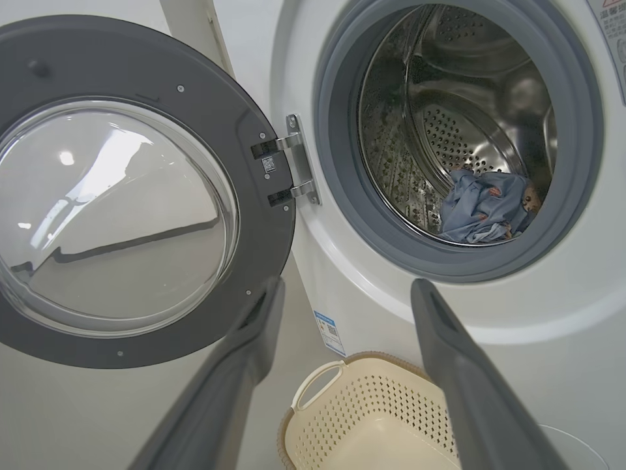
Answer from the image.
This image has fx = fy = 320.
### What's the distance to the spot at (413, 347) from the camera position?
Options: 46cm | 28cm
46cm

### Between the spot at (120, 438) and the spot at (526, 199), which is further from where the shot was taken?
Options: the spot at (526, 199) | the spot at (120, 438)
the spot at (120, 438)

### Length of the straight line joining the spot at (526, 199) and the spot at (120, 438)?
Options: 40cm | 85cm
85cm

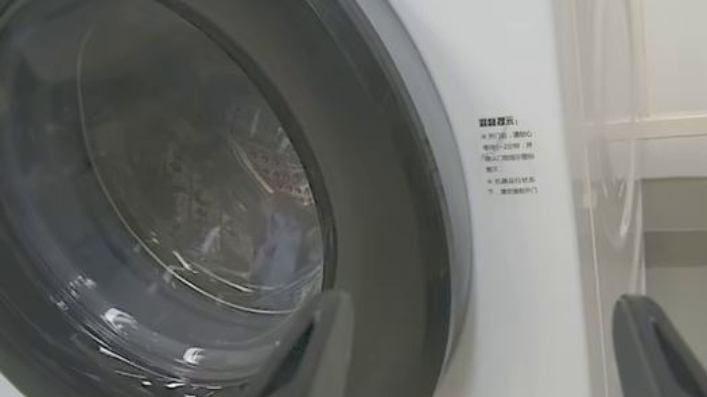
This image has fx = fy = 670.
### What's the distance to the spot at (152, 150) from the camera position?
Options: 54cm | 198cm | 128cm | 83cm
54cm

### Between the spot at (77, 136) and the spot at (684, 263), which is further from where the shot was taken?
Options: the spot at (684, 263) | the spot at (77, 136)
the spot at (684, 263)

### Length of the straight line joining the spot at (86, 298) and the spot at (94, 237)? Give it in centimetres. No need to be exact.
5cm

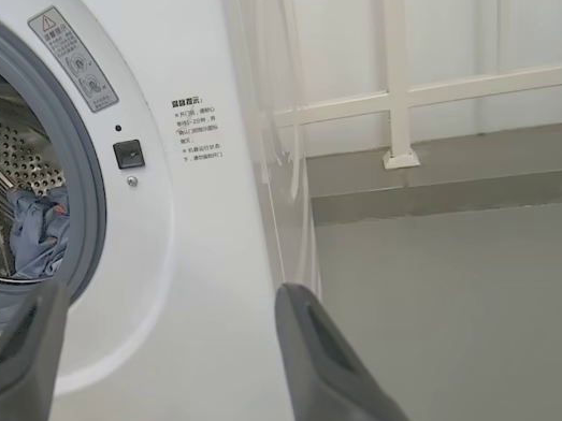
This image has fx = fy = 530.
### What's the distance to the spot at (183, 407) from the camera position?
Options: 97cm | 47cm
47cm

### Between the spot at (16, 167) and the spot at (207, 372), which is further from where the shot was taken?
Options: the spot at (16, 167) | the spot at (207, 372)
the spot at (16, 167)

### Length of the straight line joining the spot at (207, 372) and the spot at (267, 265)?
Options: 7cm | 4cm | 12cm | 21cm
12cm

